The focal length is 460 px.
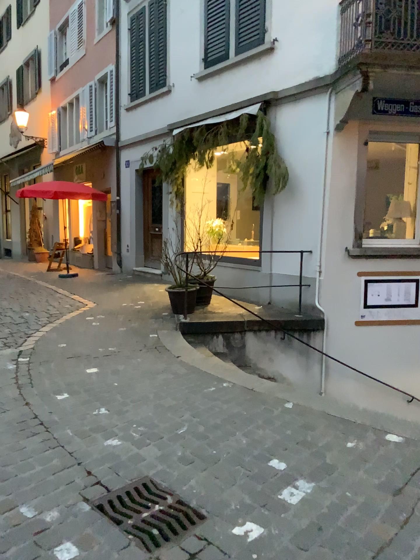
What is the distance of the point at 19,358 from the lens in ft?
14.6

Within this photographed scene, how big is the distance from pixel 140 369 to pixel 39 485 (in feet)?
5.93

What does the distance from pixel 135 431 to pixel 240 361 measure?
5.41 feet

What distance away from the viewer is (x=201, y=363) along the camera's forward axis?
4.42 metres

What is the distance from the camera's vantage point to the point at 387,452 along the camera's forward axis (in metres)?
2.73

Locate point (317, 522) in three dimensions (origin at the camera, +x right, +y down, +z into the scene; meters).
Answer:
(0.51, 1.17, 2.17)

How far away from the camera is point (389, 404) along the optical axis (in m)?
3.32

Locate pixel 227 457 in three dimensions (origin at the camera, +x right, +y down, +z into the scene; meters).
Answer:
(0.11, 1.08, 2.73)

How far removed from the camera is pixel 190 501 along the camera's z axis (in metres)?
2.36

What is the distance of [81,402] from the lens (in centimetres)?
347

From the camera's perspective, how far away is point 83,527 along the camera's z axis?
2.13 meters

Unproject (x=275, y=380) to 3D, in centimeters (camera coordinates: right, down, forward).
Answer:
(57, 91, 394)

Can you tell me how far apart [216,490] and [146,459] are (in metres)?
0.49

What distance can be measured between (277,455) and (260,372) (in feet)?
4.77

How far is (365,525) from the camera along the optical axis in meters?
2.13

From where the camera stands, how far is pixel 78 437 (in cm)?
294
